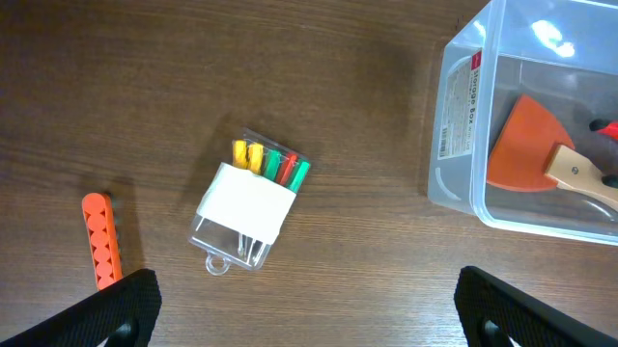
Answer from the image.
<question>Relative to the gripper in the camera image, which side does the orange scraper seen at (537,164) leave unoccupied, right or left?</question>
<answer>left</answer>
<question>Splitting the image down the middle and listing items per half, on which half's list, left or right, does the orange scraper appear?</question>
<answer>right</answer>
